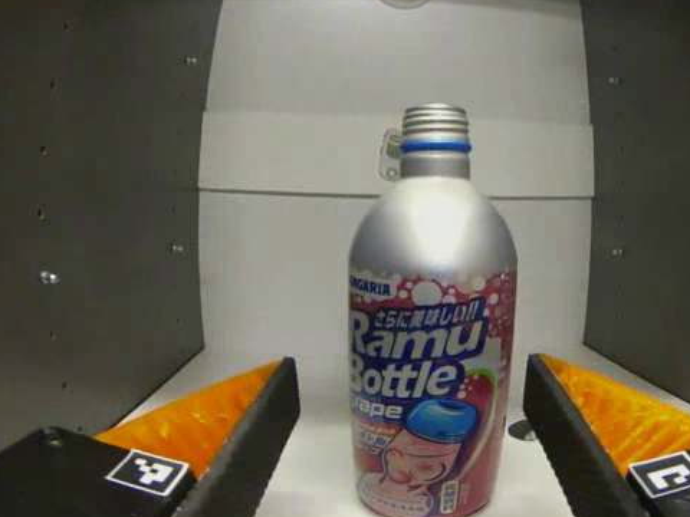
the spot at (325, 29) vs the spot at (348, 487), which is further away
spot at (325, 29)
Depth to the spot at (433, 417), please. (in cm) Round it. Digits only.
15
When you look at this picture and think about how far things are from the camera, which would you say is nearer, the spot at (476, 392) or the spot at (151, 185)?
spot at (476, 392)
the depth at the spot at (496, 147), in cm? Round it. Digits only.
35
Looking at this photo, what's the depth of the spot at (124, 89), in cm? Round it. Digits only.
23
